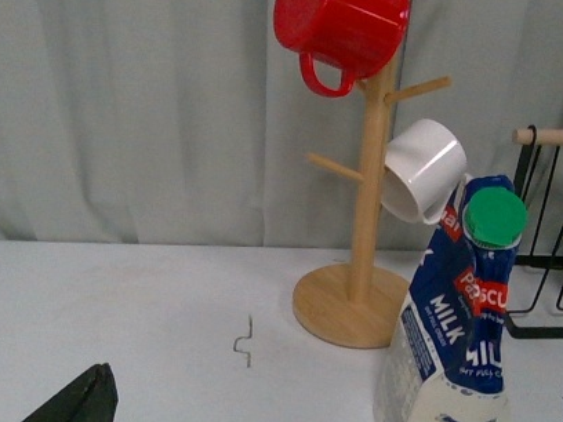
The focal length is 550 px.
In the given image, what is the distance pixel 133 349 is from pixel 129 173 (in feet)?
0.62

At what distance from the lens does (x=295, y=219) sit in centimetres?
61.0

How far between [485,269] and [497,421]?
3.92 inches

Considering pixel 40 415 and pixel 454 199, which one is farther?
pixel 454 199

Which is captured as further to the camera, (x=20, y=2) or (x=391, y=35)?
(x=20, y=2)

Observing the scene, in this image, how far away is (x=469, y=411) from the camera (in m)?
0.31

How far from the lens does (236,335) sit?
499 mm

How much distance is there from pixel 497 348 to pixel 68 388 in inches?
10.16

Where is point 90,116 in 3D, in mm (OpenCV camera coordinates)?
(-188, -92, 549)

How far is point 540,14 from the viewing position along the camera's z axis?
1.642ft

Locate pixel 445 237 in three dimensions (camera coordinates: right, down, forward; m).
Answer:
(0.106, 0.018, 0.357)

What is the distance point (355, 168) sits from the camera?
56.8 cm

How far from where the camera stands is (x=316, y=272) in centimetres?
57.0

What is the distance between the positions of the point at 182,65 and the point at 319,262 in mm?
252

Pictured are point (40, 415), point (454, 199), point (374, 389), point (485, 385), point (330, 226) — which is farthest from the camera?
point (330, 226)

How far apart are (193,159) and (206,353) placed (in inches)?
7.88

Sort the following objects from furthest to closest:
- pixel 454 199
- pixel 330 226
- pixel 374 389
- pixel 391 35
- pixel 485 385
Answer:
pixel 330 226 > pixel 374 389 > pixel 391 35 > pixel 454 199 > pixel 485 385

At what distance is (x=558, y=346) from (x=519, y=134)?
19.6cm

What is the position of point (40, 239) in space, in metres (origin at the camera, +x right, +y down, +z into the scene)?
(-0.280, 0.033, 0.637)

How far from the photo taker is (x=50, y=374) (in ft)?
1.48

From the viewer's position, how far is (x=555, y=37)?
51.3 centimetres

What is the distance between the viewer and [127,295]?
55.1 centimetres

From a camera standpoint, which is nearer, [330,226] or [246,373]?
[246,373]
